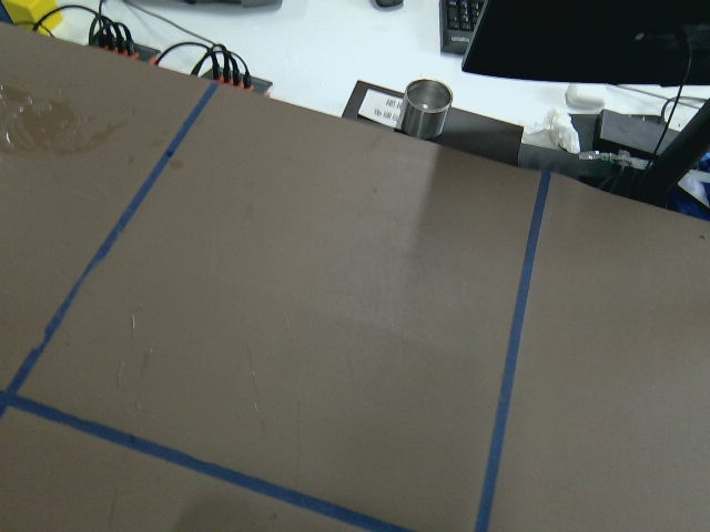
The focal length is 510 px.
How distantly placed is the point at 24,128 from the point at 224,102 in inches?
8.41

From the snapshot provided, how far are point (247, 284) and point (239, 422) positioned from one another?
128 millimetres

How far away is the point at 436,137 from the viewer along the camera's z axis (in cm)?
62.6

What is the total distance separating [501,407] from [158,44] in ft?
2.316

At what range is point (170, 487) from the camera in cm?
39.8

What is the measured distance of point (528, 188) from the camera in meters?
0.564

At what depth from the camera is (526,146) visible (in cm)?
64.3

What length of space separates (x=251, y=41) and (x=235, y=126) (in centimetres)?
29.0

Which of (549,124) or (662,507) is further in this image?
(549,124)

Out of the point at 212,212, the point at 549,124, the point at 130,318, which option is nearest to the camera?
the point at 130,318

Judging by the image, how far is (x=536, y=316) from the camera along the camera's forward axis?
49.3 cm

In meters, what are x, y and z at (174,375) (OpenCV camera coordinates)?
(-0.156, 0.095, 0.439)

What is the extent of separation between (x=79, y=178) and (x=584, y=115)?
66.7 cm

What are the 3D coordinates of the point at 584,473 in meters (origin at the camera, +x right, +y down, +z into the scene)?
(0.190, 0.175, 0.427)

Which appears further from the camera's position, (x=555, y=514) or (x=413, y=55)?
(x=413, y=55)

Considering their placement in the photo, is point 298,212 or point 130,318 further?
point 298,212

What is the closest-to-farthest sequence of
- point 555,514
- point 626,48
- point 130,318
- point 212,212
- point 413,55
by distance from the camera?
point 555,514 < point 130,318 < point 212,212 < point 626,48 < point 413,55

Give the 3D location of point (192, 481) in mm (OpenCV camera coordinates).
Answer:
(-128, 170, 401)

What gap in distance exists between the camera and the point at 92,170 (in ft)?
1.751

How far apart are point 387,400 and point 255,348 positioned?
125 mm

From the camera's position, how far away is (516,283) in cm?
50.8

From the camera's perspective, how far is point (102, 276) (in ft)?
1.567

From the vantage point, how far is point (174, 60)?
76.2 centimetres
